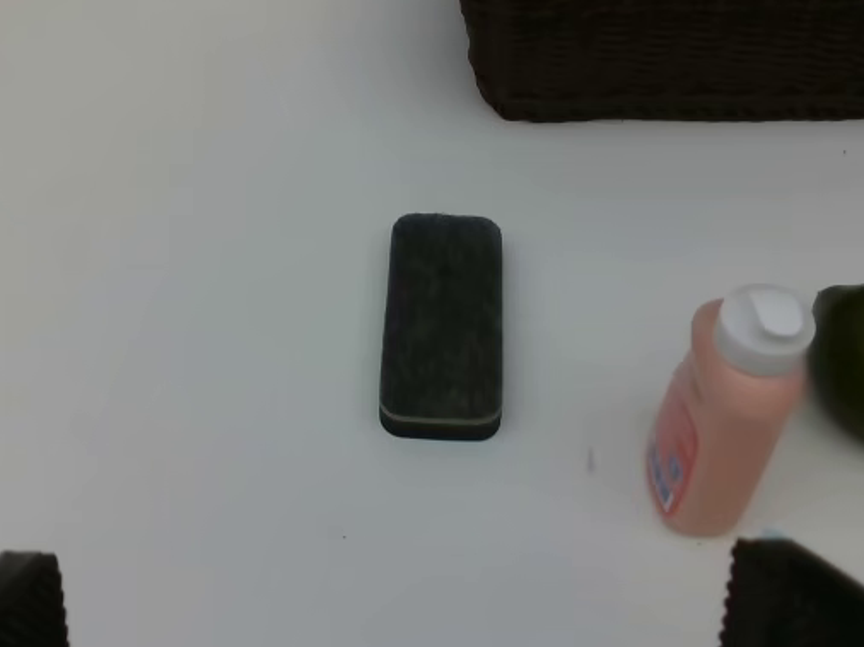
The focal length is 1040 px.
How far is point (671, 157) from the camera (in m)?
0.440
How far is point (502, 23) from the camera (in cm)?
41.6
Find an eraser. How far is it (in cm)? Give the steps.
Pixel: (444, 325)
Edge pixels: (385, 326), (502, 326)
Size in pixels = 502 - 385 = 117 px
True size: about 4.3 cm
Depth = focal length * true size / size in pixels = 1040 * 4.3 / 117 = 38.2 cm
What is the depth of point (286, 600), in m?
0.332
